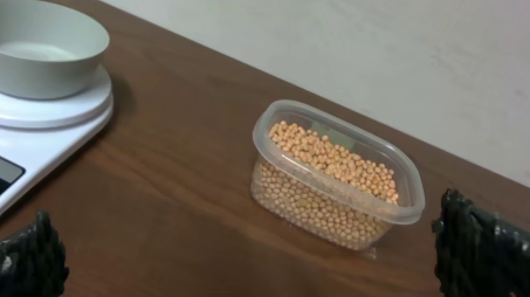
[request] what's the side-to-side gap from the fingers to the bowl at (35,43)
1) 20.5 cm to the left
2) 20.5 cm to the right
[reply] 1)
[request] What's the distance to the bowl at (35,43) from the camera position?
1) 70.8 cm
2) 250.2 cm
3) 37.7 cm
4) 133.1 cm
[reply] 3)
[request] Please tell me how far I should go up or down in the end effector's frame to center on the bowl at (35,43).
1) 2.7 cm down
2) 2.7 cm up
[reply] 1)
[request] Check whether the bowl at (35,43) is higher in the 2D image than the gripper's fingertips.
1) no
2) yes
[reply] 2)
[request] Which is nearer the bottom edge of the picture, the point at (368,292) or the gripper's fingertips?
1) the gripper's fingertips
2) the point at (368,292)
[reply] 2)
